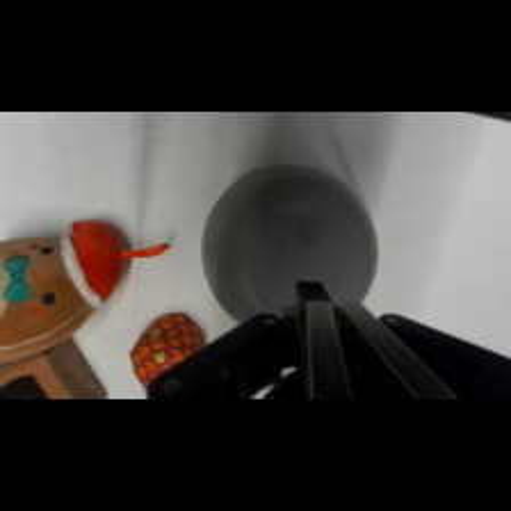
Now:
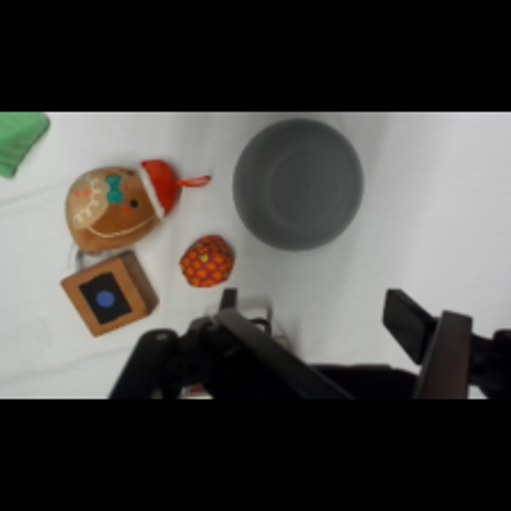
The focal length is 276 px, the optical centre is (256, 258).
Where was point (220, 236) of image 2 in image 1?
[186, 314]
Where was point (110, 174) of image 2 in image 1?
[14, 255]
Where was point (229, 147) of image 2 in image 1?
[196, 200]
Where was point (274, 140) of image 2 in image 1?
[256, 200]
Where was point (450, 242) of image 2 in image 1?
[484, 315]
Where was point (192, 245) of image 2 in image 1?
[149, 328]
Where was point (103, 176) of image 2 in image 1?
[3, 260]
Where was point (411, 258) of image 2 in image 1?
hidden
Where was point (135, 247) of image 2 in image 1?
[72, 330]
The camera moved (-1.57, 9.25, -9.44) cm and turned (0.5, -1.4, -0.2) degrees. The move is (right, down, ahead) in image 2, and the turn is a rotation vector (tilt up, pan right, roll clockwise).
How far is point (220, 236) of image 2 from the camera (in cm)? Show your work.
In image 1: (186, 314)
Lens distortion: small
Corrected for the turn = (186, 314) rotated by (-0.5, 1.4, 0.2) degrees = (193, 316)
Shift in y = 316 - 236 = 80 px
Pixels from centre = 316 - 258 = 58 px
Depth = (focal length · move down - pixels from centre · move ahead) / shift = (276 · 9.25 - 58 · (-9.44)) / 80 = (2553 - (-547.52)) / 80 = 3100.52 / 80 = 38.8 cm
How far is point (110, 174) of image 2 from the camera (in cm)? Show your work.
In image 1: (14, 255)
Lens distortion: small
Corrected for the turn = (14, 255) rotated by (-0.5, 1.4, 0.2) degrees = (26, 257)
Shift in x = 26 - 110 = -84 px
Pixels from centre = 26 - 256 = -230 px
Depth = (focal length · move right - pixels from centre · move ahead) / shift = (276 · (-1.57) - (-230) · (-9.44)) / (-84) = (-433.32 - 2171.2) / (-84) = -2604.52 / (-84) = 31.0 cm
